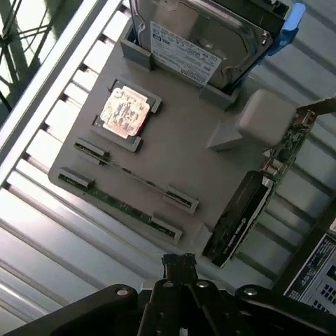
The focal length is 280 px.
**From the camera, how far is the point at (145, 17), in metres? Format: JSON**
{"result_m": 0.210}

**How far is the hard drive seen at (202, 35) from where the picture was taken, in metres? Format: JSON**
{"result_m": 0.193}

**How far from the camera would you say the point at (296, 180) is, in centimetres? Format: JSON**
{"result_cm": 32.2}

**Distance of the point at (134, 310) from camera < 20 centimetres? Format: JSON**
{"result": true}

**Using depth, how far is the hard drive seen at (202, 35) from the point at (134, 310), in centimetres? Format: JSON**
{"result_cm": 17.6}

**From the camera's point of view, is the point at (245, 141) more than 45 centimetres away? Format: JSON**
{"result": false}

